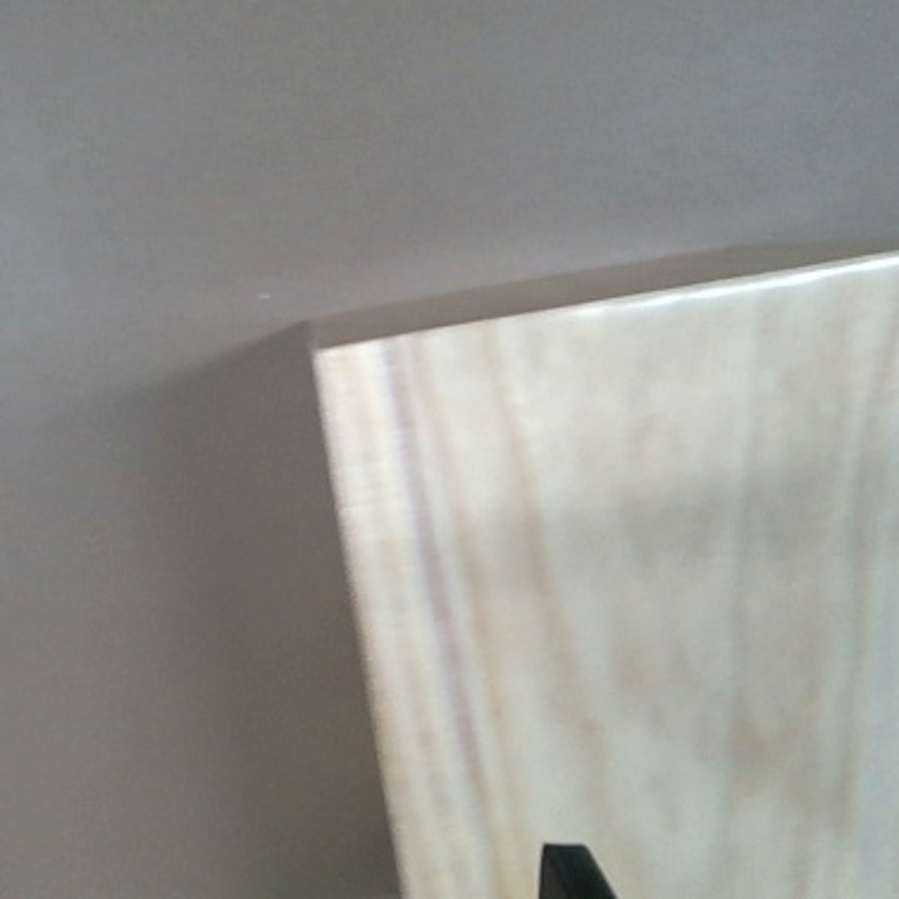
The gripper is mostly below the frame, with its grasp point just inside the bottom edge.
the block @ (656, 501) less than 0.2 meters from the end effector fingertips
Answer yes or no.
=> No
